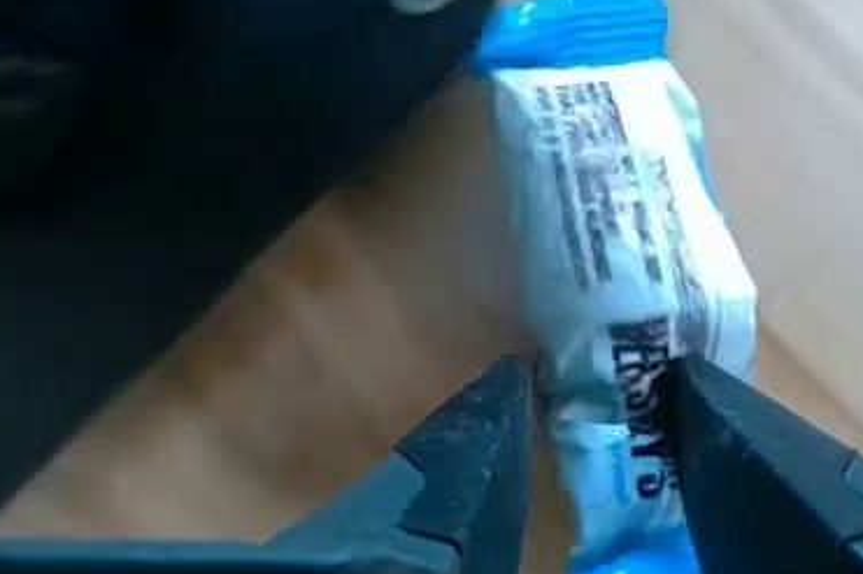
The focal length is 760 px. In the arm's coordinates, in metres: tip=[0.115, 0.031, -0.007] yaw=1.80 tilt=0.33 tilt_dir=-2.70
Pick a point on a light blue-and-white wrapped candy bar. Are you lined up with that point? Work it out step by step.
Light blue-and-white wrapped candy bar: pixel (612, 282)
Going straight down, the gripper lands at: (611, 395)
Gap right in the picture ≈ 0.000 m
Gap up in the picture ≈ 0.016 m
Picture right, in the arm's axes = (cos(yaw), sin(yaw)) = (cos(1.80), sin(1.80)) = (-0.227, 0.974)
Picture up, in the arm's axes = (-sin(yaw), cos(yaw)) = (-0.974, -0.227)
Move = gap right × picture right + gap up × picture up = 0.000 × (-0.227, 0.974) + 0.016 × (-0.974, -0.227) = (-0.016, -0.004) m
New position = tip + move = (0.115, 0.031) + (-0.016, -0.004) = (0.099, 0.027) m
Length of the move = √((-0.016)² + (-0.004)²) = 0.016 m
Lined up (within 0.02 m)? 0.016 < 0.02, so yes
